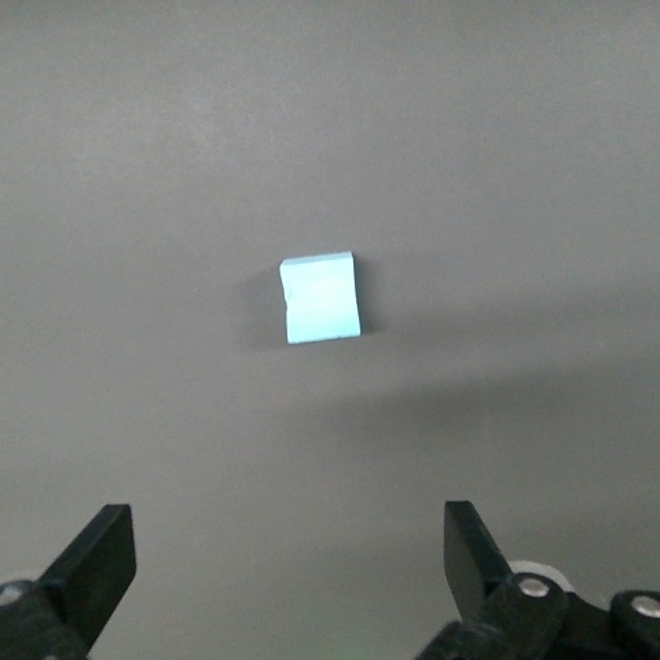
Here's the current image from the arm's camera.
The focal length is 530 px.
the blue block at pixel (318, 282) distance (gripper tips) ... 26.9 cm
